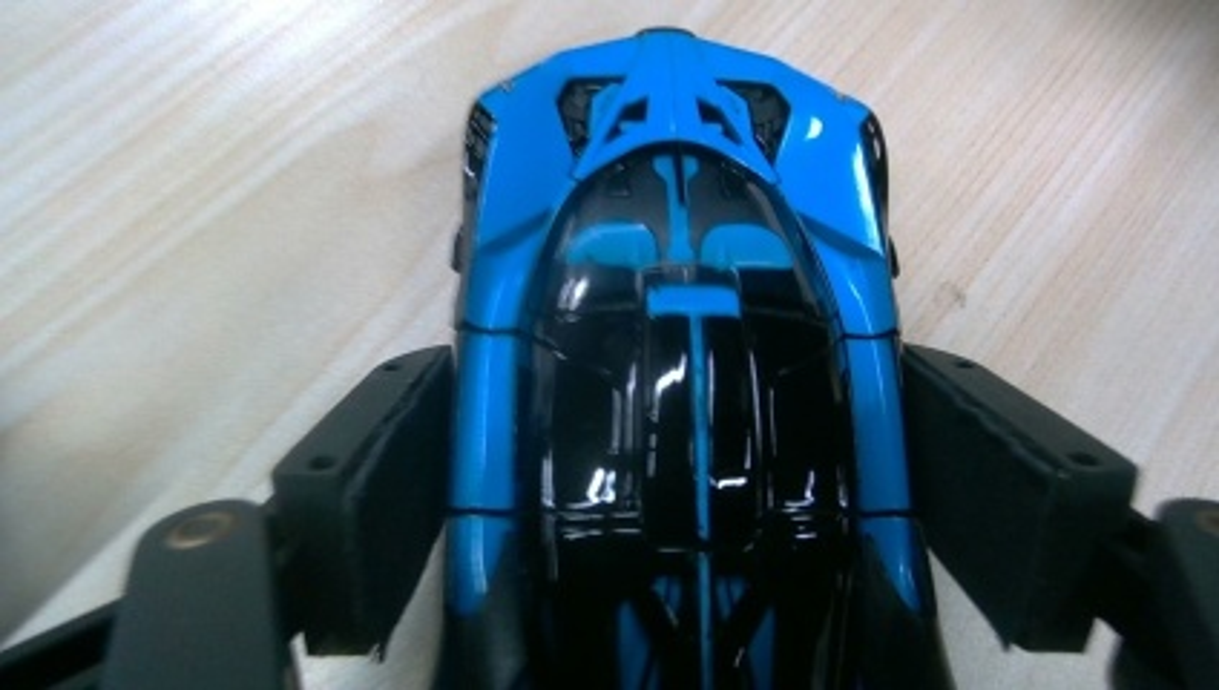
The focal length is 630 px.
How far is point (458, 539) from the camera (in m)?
0.074
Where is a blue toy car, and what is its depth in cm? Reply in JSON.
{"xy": [688, 553], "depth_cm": 6.8}
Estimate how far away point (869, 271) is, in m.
0.085
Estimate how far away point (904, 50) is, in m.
0.134
